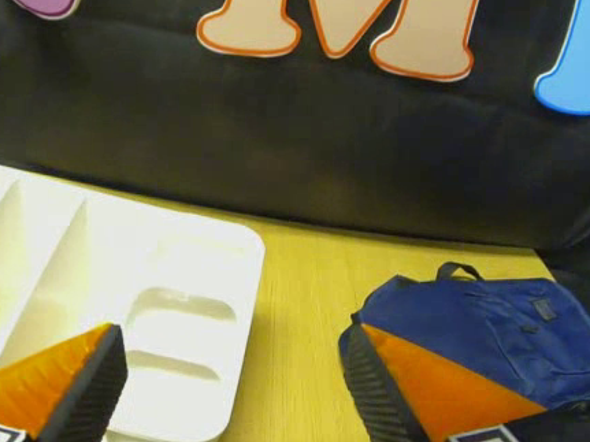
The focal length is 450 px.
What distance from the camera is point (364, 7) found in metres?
0.457

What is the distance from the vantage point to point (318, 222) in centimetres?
75.3

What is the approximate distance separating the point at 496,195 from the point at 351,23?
0.425 m

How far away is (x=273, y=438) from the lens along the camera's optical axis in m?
0.469

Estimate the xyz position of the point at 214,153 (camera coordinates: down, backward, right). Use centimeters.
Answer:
(-11.1, -62.8, -11.8)

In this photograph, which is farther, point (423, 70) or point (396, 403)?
point (423, 70)

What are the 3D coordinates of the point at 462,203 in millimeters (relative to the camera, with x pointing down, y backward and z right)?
(-27, -714, 287)

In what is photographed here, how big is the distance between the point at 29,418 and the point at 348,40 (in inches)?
20.60

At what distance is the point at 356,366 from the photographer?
151 mm

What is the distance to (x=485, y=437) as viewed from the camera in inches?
3.17

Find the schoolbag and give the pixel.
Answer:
(512,334)

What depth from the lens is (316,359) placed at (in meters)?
0.577

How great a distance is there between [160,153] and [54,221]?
225 mm

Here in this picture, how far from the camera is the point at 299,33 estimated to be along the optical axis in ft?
1.589

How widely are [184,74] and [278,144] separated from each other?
0.572 feet

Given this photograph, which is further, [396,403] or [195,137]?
[195,137]

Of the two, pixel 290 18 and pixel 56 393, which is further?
pixel 290 18

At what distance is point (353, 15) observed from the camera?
1.527 feet

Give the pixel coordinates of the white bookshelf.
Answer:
(67, 320)
